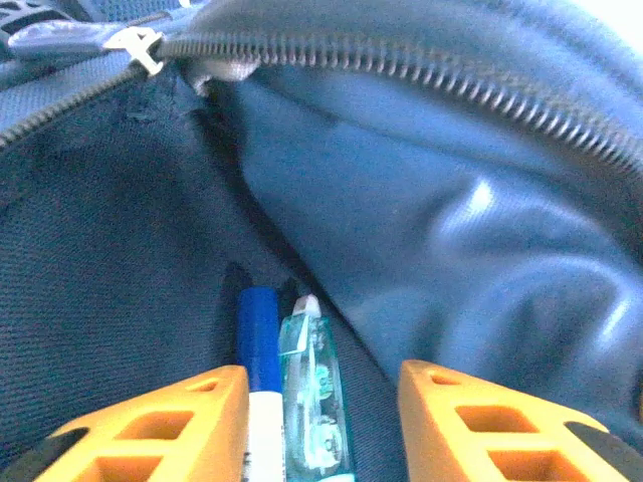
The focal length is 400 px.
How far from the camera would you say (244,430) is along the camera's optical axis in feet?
0.306

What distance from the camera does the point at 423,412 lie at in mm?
74

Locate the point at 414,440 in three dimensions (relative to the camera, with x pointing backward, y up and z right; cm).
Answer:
(-8.3, -4.2, 2.0)

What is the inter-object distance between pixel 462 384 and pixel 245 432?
0.169ft

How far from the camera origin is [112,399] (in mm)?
104

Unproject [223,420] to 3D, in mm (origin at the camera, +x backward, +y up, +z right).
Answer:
(-73, -33, -18)

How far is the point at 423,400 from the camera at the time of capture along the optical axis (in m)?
0.074

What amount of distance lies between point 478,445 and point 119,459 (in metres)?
0.054

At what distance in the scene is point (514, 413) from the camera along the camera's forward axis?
0.069 metres

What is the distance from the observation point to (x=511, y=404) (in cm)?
7.0

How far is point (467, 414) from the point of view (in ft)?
0.234

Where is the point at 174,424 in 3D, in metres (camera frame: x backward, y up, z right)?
(-0.073, -0.034, -0.027)

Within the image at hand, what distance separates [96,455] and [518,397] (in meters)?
0.071

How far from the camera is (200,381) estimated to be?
82 mm

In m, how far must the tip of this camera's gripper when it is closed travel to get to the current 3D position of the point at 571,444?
0.050

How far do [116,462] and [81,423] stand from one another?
1.2 cm

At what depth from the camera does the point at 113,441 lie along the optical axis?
62 millimetres

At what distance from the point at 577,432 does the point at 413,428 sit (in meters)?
0.031

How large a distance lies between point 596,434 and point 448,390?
0.077 feet
